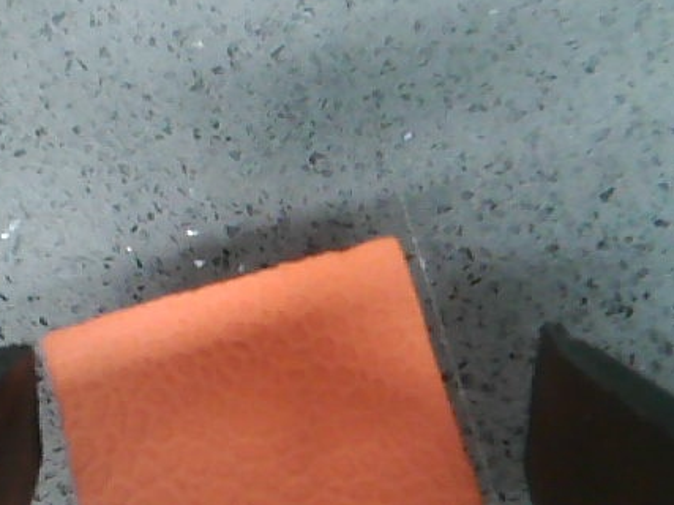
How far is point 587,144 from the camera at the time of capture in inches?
7.79

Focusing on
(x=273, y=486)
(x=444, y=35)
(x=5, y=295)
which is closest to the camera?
(x=273, y=486)

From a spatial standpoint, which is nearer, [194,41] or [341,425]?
[341,425]

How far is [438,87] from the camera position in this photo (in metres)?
0.197

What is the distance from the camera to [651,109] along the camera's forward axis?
0.659ft

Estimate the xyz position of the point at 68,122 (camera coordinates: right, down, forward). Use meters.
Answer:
(-0.067, -0.032, 0.188)

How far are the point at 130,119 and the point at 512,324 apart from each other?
10.6 cm

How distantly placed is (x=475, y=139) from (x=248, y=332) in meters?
0.097

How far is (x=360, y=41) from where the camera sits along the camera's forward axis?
19.8cm

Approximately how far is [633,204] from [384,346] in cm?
10.1

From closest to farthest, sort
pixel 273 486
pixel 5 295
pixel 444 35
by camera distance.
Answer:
pixel 273 486 < pixel 5 295 < pixel 444 35

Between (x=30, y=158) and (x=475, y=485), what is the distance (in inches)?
5.10

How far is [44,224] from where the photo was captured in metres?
0.183

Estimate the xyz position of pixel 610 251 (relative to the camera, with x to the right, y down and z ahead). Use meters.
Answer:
(0.066, 0.000, 0.194)

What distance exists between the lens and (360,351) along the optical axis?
4.84 inches

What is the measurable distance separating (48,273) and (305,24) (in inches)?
3.54

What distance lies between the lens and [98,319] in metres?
0.121

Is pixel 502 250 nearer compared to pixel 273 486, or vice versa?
pixel 273 486

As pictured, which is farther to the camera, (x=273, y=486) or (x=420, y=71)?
(x=420, y=71)

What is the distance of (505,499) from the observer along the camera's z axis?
0.181m

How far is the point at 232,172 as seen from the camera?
189mm

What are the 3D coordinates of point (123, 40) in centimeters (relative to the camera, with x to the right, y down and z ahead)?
(-5.4, -5.4, 19.3)

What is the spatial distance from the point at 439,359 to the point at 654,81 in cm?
9.0
